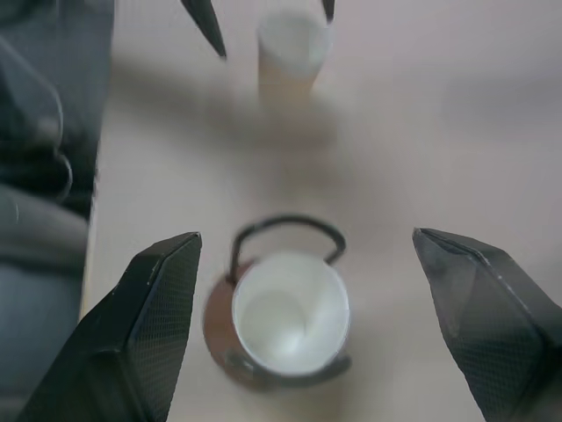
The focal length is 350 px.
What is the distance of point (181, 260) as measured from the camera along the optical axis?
0.084 metres

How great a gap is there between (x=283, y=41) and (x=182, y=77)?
0.399 ft

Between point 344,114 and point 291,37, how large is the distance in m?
0.106

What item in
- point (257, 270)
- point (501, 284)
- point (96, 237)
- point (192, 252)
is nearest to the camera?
point (501, 284)

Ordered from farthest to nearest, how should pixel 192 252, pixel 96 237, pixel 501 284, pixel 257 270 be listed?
pixel 96 237, pixel 257 270, pixel 192 252, pixel 501 284

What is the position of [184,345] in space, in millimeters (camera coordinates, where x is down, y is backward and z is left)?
(34, -86, 23)

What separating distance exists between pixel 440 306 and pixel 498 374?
0.021 m

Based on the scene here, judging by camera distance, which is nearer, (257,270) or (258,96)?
(257,270)

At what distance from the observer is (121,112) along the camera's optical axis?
1.166 ft

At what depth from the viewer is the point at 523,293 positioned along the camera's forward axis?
0.063 m

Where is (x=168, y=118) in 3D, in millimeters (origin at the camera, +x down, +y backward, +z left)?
(-96, -361, 113)

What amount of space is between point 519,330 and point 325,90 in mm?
385

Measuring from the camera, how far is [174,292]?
0.078 metres

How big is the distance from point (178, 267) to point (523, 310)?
7.0 cm

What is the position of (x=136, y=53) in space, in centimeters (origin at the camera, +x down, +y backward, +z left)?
(-17.7, -38.7, 15.7)

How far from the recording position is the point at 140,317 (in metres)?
0.061

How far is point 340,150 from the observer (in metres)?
0.378

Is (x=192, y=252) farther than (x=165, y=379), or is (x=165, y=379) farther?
(x=192, y=252)

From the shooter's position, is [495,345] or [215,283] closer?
[495,345]

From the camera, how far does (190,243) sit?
0.301 feet

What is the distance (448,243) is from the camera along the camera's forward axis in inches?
3.28

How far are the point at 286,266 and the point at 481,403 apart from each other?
6.55 inches

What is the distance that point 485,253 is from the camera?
7.2 centimetres
